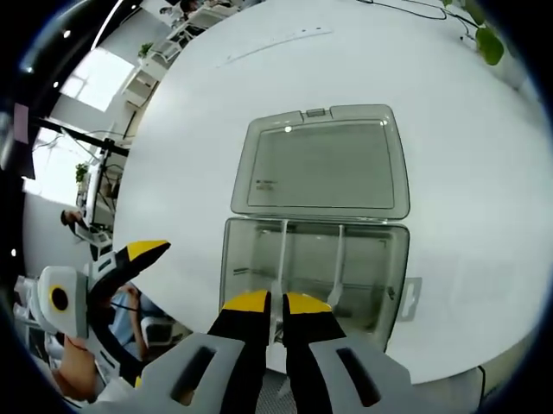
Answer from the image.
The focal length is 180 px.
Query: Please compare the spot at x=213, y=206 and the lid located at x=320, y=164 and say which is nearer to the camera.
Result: The lid located at x=320, y=164
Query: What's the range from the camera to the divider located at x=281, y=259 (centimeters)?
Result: 18.7 cm
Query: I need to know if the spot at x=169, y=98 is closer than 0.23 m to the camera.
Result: No
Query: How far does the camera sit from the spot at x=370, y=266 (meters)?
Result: 0.150 m
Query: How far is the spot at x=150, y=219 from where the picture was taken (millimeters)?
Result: 327 mm
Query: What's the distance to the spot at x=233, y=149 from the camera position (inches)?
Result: 9.7 in
